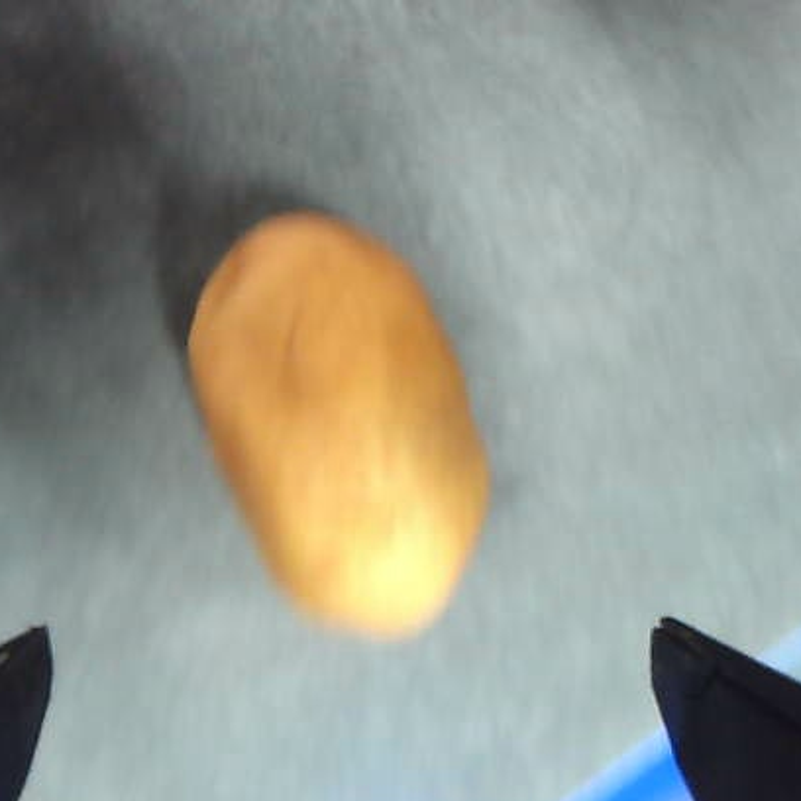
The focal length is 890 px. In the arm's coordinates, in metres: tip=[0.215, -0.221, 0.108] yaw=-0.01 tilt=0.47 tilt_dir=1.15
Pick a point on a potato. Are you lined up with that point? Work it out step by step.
Potato: pixel (336, 423)
Where the gripper would land: (279, 604)
Offset right in the image ≈ 0.005 m
Offset up in the image ≈ 0.039 m
Image right, in the arm's axes = (cos(yaw), sin(yaw)) = (cos(-0.01), sin(-0.01)) = (1.000, -0.010)
Image up, in the arm's axes = (-sin(yaw), cos(yaw)) = (0.010, 1.000)
Move = offset right × image right + offset up × image up = 0.005 × (1.000, -0.010) + 0.039 × (0.010, 1.000) = (0.005, 0.039) m
Target = tip + move = (0.215, -0.221) + (0.005, 0.039) = (0.220, -0.182) m
Length of the move = √(0.005² + 0.039²) = 0.039 m
Lined up (within 0.02 m)? 0.039 ≥ 0.02, so no
